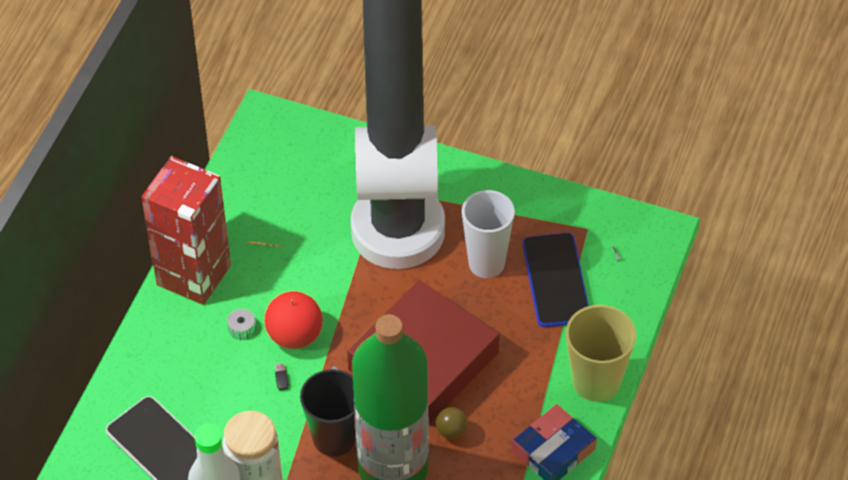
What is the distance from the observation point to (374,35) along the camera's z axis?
2.938 m

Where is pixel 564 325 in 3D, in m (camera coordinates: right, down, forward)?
(0.182, 0.111, 3.114)

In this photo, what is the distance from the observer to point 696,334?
422.9cm

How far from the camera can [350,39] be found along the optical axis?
182.74 inches

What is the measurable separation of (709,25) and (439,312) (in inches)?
68.73

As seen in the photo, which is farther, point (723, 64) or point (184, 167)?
point (723, 64)

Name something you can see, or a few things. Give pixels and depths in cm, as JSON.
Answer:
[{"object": "cup", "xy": [330, 411], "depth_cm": 301.5}]

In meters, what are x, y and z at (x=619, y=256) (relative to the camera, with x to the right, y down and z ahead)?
(0.259, 0.022, 3.183)

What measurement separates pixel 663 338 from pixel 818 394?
0.286m

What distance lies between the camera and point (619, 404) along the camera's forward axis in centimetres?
304.6

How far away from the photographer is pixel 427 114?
14.860ft

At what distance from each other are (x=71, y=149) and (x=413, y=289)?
47.1cm

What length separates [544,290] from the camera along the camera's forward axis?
3.139 m

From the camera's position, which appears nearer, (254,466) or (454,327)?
(254,466)

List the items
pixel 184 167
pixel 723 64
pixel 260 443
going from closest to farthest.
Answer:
1. pixel 260 443
2. pixel 184 167
3. pixel 723 64

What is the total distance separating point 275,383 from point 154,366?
158 mm

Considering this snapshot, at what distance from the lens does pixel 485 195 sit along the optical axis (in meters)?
3.106

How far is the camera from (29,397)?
3114 millimetres
